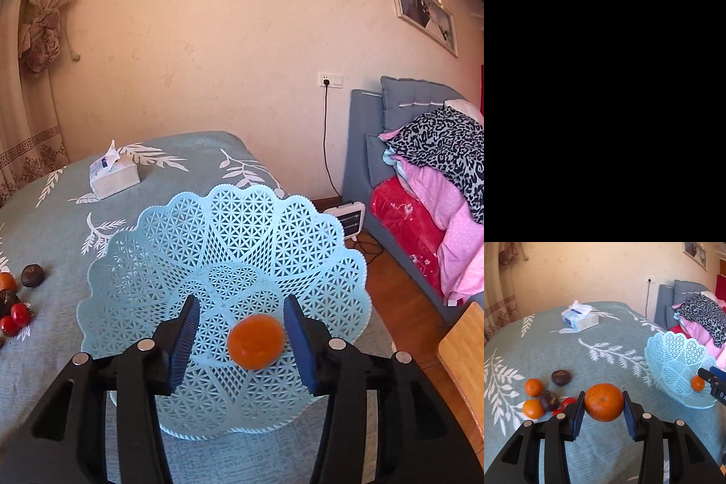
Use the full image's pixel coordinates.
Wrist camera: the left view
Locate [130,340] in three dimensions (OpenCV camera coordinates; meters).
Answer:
(-0.087, 0.078, 0.152)

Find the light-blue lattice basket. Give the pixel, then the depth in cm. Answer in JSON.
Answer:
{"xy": [242, 231], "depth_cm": 23.2}

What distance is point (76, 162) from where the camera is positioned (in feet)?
1.609

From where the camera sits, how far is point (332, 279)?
164 mm

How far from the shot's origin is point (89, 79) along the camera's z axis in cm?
73.0

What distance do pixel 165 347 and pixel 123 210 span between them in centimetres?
31.1

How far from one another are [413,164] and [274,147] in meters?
0.801

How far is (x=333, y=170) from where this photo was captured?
56.17 inches

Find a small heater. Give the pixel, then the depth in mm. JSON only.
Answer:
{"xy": [348, 220], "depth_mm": 1216}

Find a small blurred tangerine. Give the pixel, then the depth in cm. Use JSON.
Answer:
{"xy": [256, 340], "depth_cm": 13.6}

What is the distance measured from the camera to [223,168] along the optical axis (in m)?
0.407

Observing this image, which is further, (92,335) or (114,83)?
(114,83)

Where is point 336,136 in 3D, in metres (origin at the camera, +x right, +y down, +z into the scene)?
(0.607, -0.678, 1.278)

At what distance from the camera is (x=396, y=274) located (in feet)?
3.569

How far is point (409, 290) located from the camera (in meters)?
0.993

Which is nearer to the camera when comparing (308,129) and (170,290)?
(170,290)

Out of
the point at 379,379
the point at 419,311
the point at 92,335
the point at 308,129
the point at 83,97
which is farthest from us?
the point at 308,129

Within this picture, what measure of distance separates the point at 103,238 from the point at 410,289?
4.484 feet

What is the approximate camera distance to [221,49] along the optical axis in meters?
0.836

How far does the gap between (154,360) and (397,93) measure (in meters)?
1.556
